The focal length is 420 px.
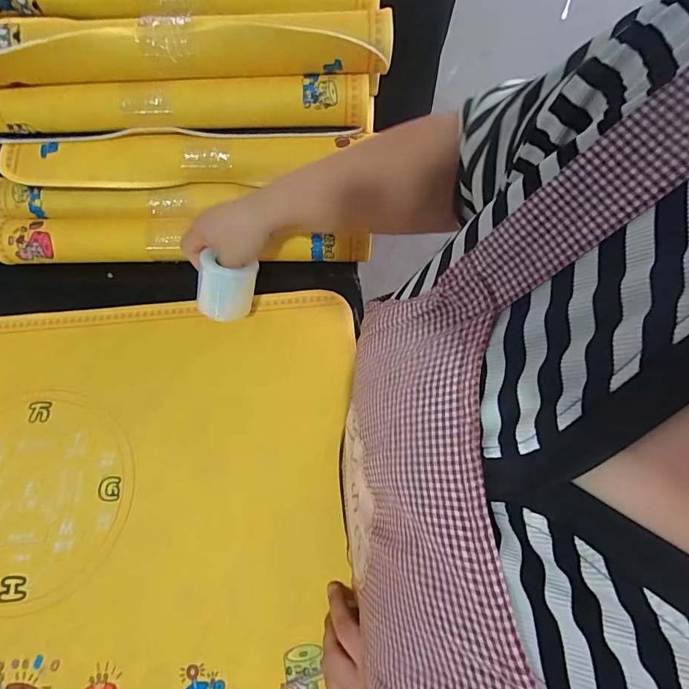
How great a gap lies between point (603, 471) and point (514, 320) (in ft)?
0.246

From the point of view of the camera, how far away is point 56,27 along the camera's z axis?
1.537ft

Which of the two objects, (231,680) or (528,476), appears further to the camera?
(231,680)

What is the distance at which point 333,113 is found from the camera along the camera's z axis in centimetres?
51.2

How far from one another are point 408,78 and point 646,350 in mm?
1404

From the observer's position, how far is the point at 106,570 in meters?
0.451

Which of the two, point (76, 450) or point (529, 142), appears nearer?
point (529, 142)

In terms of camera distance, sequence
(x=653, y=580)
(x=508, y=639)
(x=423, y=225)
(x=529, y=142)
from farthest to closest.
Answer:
(x=423, y=225), (x=529, y=142), (x=508, y=639), (x=653, y=580)

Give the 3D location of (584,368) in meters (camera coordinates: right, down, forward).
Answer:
(0.099, 0.010, 0.178)

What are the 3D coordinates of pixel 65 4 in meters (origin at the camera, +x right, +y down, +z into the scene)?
(-0.348, -0.423, 0.503)

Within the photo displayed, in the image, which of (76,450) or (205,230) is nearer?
(205,230)

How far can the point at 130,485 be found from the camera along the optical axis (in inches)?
19.08

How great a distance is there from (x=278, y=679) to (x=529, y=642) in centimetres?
35.9

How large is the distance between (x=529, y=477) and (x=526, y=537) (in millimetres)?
25

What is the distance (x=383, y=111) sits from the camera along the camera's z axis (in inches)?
54.92

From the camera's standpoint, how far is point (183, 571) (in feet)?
1.503

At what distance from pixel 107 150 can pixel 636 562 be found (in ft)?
2.122

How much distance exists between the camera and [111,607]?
439mm

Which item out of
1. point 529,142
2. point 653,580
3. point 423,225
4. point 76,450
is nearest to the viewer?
point 653,580

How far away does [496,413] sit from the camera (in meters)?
0.204

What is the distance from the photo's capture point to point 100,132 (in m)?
0.527

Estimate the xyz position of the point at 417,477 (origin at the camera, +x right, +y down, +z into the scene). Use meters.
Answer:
(0.039, 0.072, 0.229)
